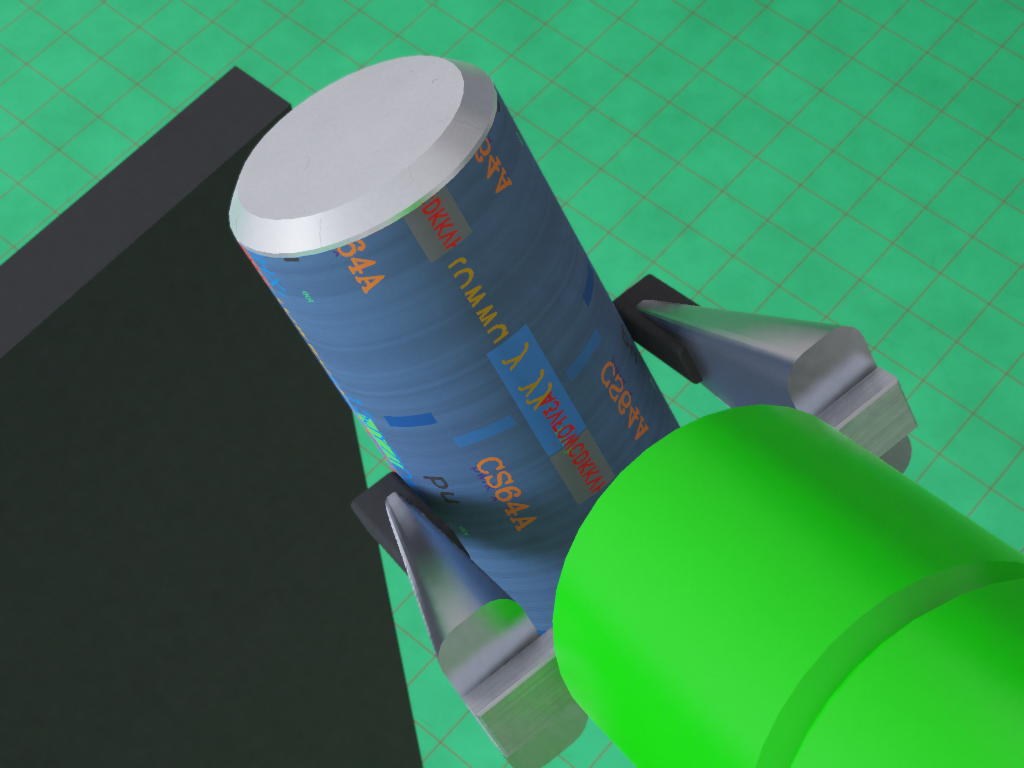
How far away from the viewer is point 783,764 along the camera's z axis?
9.79 inches

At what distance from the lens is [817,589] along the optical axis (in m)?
0.255

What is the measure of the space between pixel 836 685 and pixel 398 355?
0.113 metres

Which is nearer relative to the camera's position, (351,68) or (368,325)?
(368,325)

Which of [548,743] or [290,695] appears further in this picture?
[290,695]

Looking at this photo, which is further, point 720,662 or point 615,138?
point 615,138

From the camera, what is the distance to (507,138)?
32.7cm

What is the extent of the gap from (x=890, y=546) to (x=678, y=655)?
0.034m

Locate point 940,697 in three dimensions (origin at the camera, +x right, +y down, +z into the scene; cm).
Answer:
(5.2, 3.8, 23.2)

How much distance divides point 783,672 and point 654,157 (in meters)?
1.339

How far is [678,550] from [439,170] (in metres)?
0.080

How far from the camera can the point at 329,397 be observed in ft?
1.952

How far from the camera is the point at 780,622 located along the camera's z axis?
255 mm

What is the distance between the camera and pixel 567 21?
1645 mm

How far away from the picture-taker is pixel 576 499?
353 mm

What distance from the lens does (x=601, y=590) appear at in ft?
0.931

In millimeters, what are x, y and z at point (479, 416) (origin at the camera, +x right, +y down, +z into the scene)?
(-6, 6, 338)
